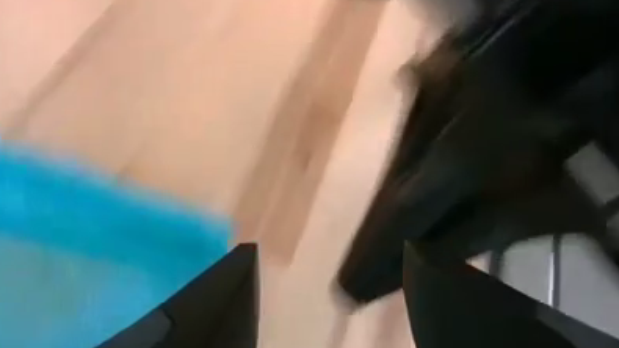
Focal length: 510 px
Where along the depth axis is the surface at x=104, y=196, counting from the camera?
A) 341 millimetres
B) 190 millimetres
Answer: B
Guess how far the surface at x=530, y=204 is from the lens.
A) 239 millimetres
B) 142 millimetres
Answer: B
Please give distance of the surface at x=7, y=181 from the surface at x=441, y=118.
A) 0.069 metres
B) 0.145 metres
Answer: B
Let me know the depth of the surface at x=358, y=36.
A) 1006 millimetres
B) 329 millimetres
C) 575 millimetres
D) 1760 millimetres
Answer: B
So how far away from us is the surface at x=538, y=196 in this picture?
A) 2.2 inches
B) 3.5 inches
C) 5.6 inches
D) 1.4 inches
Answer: C
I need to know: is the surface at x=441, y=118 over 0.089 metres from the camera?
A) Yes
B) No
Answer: A
